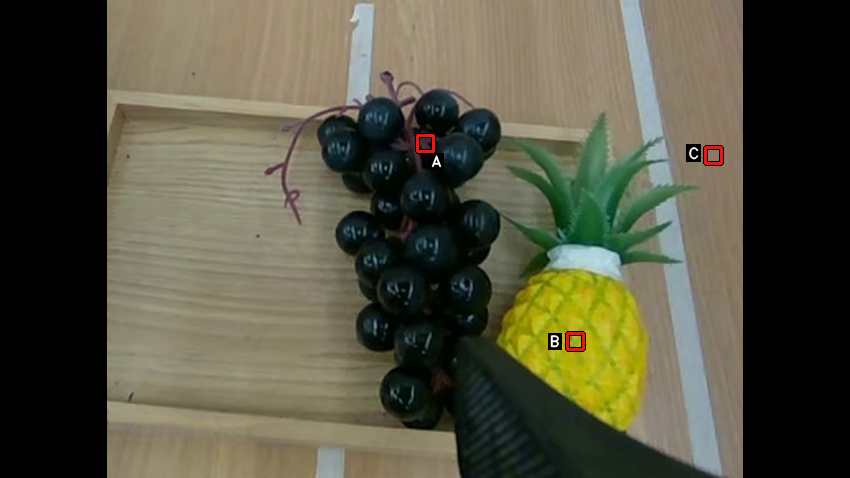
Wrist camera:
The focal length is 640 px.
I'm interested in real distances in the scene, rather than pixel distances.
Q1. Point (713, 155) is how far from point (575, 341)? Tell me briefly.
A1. Looks like 17.8 centimetres.

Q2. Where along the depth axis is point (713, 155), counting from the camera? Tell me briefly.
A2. Somewhere near 36.5 centimetres.

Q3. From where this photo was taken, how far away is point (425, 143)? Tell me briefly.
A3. Depth: 29.7 centimetres.

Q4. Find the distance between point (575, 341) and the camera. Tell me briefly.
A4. Point (575, 341) sits about 24.6 centimetres away.

